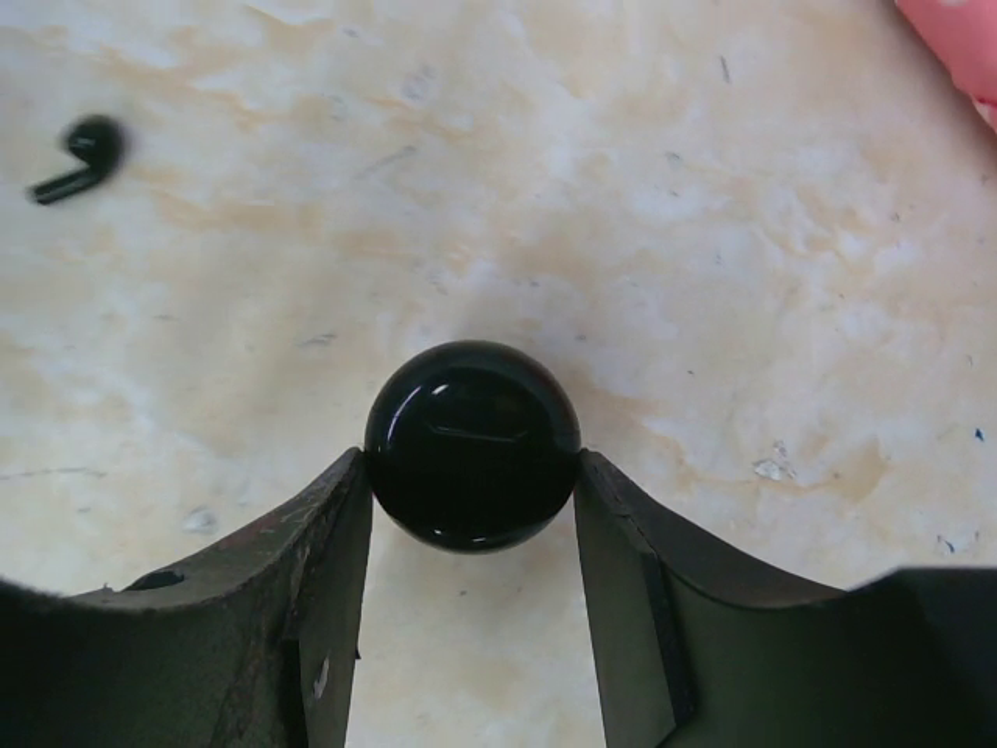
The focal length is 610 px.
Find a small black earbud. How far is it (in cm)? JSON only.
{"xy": [95, 139], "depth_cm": 17.4}
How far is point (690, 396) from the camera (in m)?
0.180
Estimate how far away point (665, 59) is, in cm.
17.9
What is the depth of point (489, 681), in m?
0.181
